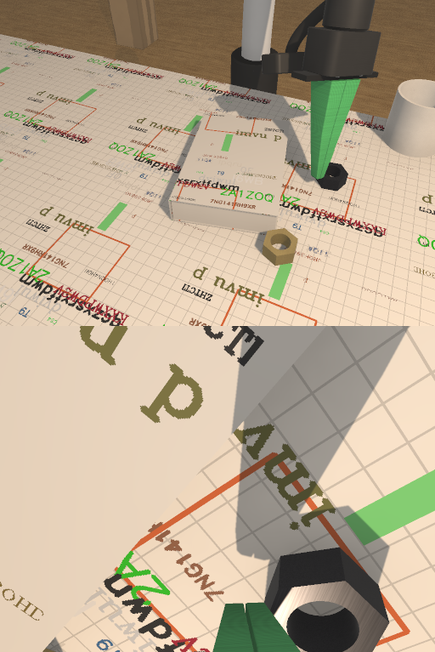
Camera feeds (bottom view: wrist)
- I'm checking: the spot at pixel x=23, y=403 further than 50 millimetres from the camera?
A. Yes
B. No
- A.
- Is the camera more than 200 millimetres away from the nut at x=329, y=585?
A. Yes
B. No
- B.
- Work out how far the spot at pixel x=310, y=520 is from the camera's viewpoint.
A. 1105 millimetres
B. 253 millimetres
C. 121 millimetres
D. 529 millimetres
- C.
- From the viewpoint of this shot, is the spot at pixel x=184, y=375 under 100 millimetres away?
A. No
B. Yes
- B.
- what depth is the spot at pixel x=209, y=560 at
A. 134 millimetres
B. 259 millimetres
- A.
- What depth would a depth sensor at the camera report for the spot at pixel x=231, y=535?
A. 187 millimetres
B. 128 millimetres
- B.
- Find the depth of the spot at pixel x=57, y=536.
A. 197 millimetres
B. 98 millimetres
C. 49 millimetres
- B.
